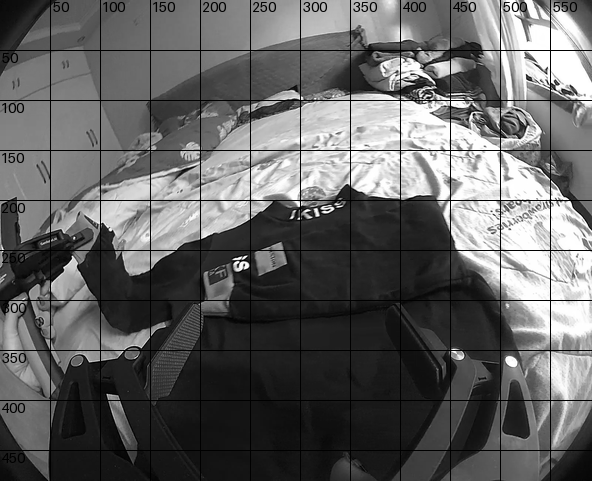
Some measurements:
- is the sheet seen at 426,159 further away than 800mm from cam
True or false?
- False
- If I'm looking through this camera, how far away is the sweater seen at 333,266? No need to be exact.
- 268mm
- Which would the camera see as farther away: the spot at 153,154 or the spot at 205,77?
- The spot at 205,77
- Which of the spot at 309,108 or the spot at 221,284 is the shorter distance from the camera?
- The spot at 221,284
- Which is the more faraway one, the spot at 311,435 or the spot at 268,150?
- The spot at 268,150
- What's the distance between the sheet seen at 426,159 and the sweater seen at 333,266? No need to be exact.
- 343mm
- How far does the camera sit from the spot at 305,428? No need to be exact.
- 142mm
